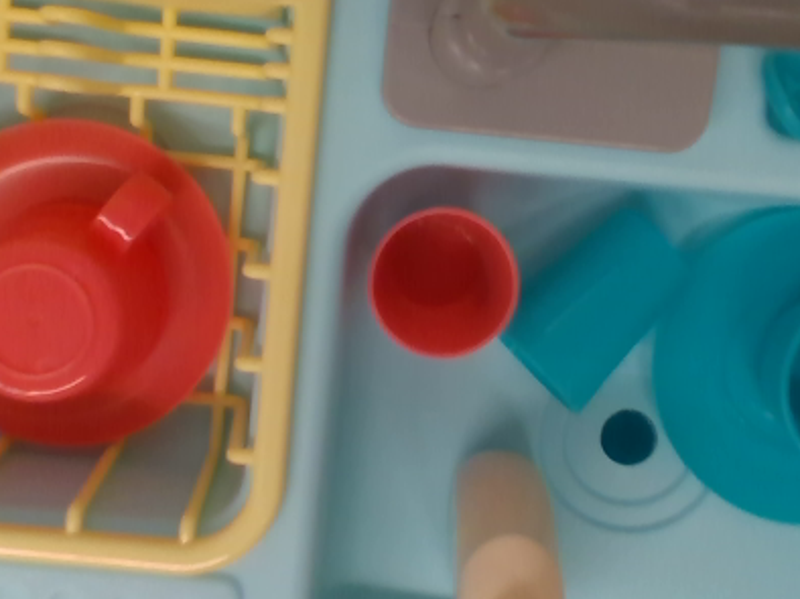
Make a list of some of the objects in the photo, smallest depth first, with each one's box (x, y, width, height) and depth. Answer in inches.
1. teal cup: [502, 207, 184, 205], 14.5 in
2. red cup: [370, 207, 150, 150], 15.5 in

